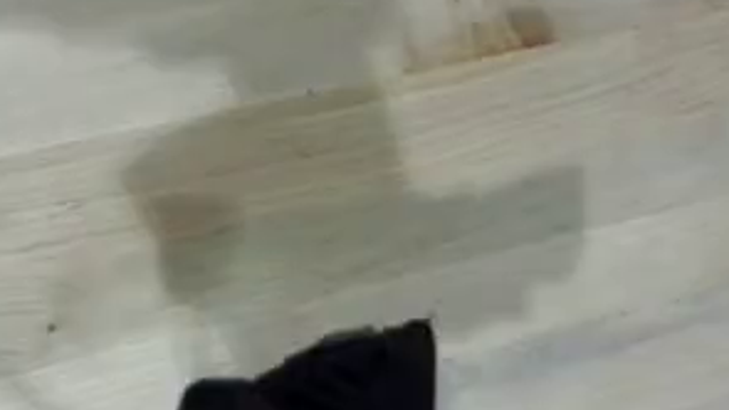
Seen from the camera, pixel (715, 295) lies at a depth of 45.7cm.
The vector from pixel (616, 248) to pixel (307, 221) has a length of 15.6cm.
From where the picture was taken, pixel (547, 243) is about 43.8cm away.
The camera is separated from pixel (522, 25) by 42.2cm.
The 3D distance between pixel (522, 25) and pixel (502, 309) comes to 13.6cm.
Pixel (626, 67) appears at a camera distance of 43.4cm.
